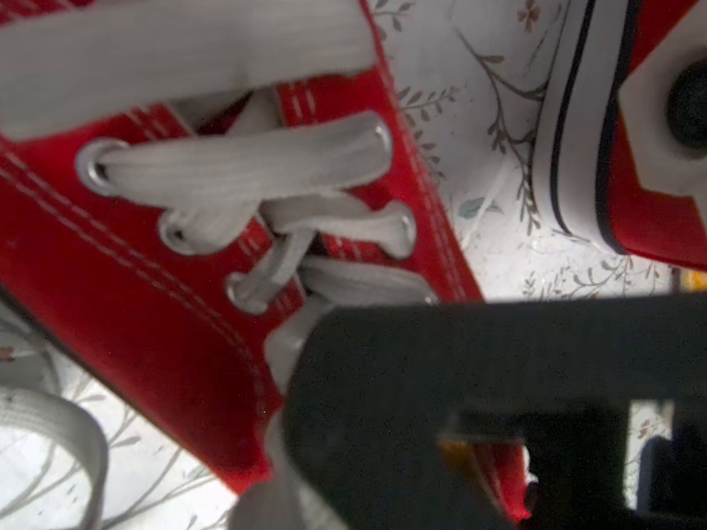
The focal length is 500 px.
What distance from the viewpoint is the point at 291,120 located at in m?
0.08

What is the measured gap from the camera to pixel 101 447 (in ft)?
0.39

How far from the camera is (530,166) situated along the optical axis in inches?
7.70

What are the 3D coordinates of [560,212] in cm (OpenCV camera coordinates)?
(7.4, -1.9, 19.0)

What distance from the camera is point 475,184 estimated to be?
180 millimetres

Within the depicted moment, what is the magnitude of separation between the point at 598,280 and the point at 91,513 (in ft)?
0.74

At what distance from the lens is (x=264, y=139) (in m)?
0.08

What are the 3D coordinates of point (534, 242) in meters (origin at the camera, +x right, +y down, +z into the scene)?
(0.071, -0.009, 0.210)

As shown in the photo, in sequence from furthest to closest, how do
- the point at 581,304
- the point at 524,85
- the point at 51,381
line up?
the point at 524,85 > the point at 51,381 > the point at 581,304

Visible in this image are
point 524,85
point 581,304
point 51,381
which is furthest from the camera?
point 524,85

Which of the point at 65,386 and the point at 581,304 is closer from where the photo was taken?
the point at 581,304

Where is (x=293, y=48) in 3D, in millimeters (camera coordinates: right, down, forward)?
(-10, -33, 77)

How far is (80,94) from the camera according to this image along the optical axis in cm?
6.8

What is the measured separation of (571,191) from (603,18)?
5.4 centimetres

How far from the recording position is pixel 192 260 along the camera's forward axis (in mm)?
88

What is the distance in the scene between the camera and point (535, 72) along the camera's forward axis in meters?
0.18

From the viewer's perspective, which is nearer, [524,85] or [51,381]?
[51,381]

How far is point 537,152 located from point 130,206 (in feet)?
0.51

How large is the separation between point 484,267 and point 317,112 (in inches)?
5.00

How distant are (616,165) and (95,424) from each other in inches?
6.73

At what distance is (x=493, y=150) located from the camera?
181mm

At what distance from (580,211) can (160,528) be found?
16.6cm
